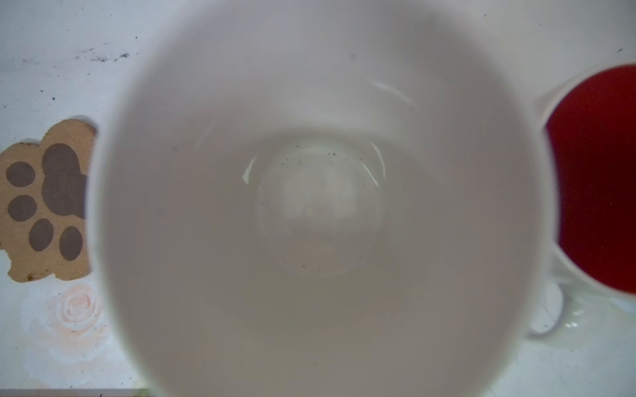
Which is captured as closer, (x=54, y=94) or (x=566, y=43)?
(x=566, y=43)

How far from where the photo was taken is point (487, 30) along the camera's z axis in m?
0.173

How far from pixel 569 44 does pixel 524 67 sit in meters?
0.036

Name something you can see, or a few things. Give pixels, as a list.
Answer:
- red-inside cup (599, 179)

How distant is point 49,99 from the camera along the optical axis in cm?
18.9

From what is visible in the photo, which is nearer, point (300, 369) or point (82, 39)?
point (300, 369)

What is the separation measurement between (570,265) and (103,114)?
301mm

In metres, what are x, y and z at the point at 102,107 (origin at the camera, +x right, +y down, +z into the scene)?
(-0.175, -0.081, 0.186)

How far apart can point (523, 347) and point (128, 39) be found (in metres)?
0.385

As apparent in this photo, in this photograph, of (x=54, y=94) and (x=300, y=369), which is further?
(x=54, y=94)

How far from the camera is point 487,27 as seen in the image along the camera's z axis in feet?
0.567

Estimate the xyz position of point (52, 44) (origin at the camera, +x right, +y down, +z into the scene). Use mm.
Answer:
(-222, -134, 192)

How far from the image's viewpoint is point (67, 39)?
0.191 meters

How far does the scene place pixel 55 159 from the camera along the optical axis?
180 mm

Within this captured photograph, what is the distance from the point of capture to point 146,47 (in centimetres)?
18.7

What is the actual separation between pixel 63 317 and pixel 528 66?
41.0 cm

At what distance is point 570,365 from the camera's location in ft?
0.521

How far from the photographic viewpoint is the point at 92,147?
179mm
